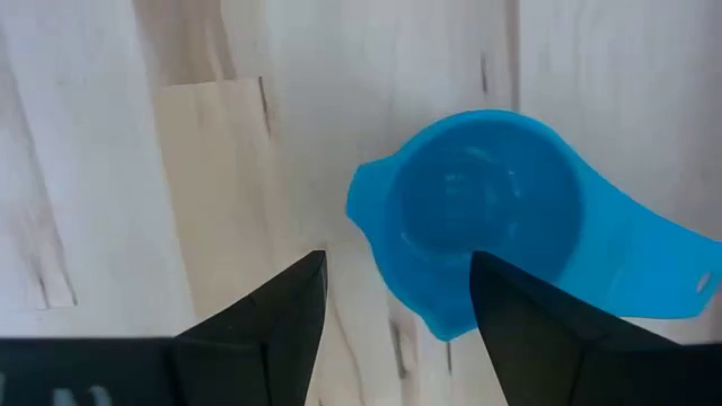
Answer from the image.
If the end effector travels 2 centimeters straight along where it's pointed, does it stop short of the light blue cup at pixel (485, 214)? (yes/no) yes
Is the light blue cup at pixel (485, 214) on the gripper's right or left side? right
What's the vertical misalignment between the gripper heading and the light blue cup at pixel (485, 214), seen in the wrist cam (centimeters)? 0.4 up
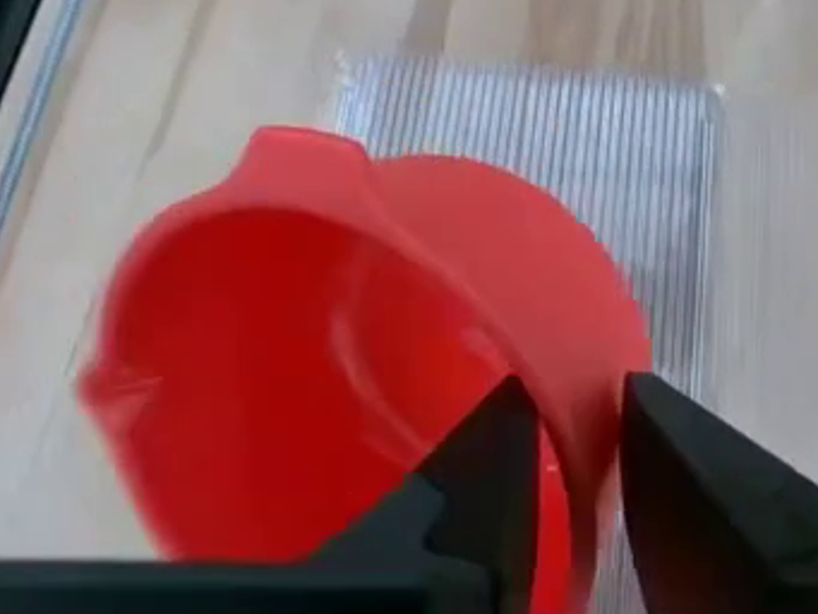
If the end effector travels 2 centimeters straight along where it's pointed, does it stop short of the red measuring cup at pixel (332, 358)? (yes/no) yes
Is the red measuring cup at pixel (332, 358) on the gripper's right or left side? left
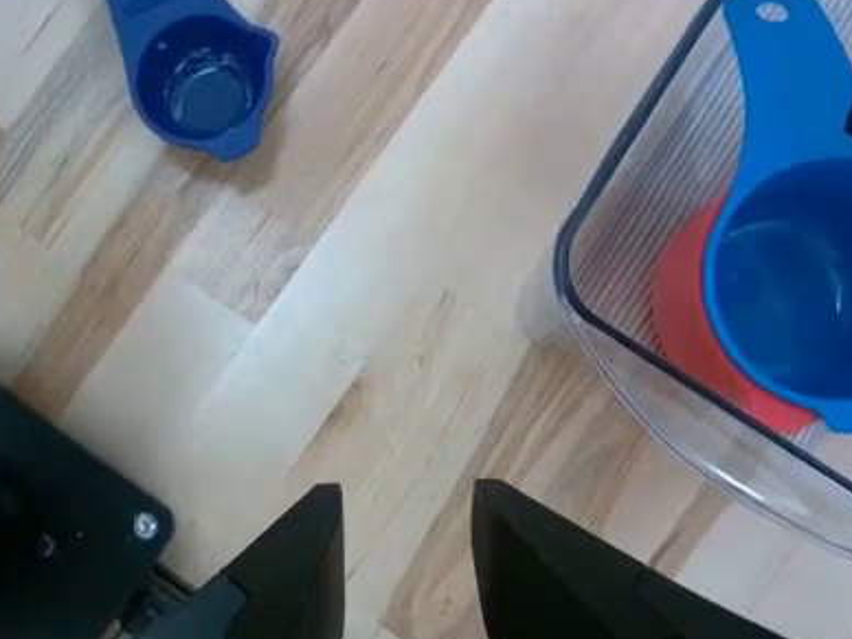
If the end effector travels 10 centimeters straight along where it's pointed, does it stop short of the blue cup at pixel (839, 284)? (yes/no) yes
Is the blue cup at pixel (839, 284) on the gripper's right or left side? right
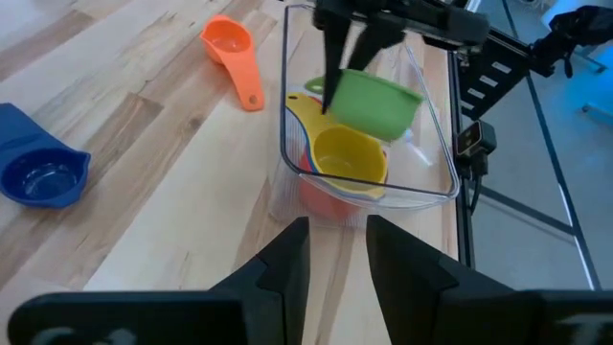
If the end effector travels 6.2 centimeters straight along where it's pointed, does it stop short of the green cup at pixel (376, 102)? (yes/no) yes
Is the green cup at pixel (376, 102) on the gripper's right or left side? right
